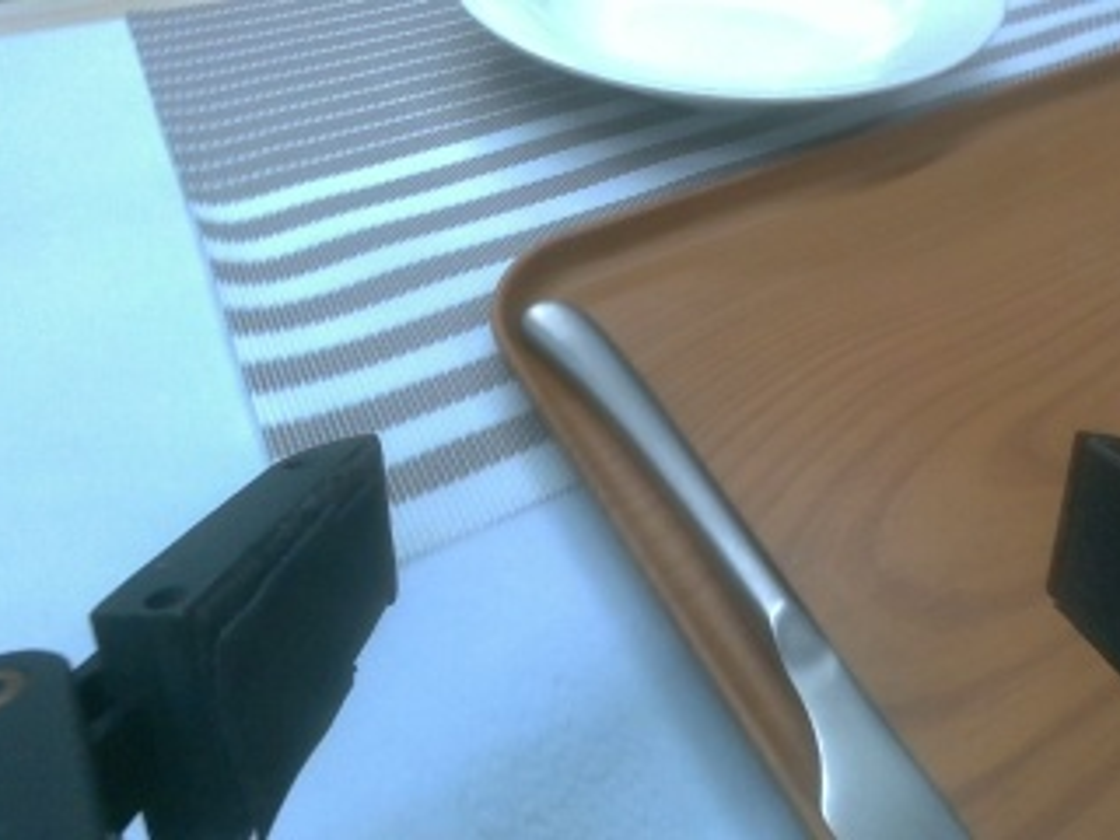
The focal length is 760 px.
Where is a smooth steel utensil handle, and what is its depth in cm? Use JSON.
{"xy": [880, 799], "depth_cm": 14.0}
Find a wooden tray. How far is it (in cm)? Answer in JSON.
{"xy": [1072, 257], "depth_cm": 23.6}
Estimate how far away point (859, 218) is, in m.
0.24
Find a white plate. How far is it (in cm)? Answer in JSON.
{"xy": [726, 50], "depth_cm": 30.5}
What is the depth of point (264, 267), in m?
0.22
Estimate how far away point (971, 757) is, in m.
0.15
